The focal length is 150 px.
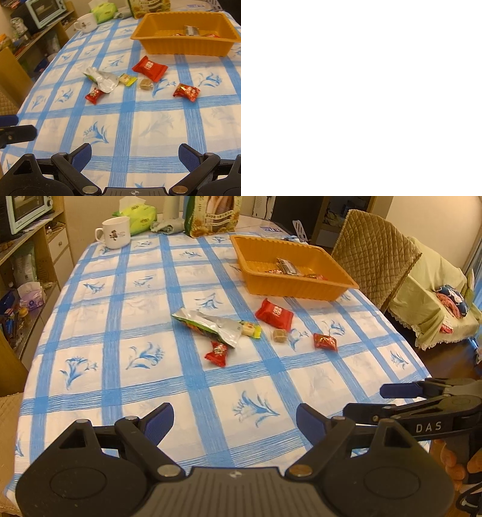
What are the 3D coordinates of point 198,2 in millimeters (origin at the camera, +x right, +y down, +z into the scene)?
(438, -579, 686)

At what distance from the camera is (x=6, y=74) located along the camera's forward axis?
34.88 inches

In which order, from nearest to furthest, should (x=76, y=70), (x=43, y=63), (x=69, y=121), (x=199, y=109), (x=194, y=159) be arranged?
1. (x=194, y=159)
2. (x=199, y=109)
3. (x=69, y=121)
4. (x=76, y=70)
5. (x=43, y=63)

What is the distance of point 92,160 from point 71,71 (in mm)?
324

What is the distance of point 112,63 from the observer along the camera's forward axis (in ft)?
1.411

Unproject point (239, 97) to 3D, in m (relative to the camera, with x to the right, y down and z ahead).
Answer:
(0.230, -0.006, 0.231)

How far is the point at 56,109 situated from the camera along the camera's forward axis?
1.213 ft

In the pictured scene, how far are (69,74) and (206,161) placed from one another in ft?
1.547

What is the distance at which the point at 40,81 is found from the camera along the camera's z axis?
1.703 feet

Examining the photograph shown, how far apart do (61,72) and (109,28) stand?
0.996ft

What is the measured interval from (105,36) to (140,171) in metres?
0.530

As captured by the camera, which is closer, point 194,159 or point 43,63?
point 194,159

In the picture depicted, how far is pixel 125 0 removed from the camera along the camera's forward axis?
2.585 ft

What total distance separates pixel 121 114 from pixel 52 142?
165 millimetres

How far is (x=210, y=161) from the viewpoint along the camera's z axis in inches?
2.80

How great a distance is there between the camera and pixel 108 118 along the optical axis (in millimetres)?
296

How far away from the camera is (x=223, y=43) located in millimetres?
280

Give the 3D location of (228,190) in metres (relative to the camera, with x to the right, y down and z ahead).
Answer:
(0.045, 0.039, 0.043)

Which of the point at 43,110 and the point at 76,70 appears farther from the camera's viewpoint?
the point at 76,70

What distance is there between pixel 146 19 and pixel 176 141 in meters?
0.396

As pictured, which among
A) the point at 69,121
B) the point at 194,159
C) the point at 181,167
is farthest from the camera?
the point at 69,121

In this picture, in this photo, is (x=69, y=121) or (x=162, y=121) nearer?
(x=162, y=121)

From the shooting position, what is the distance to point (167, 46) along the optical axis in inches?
13.97
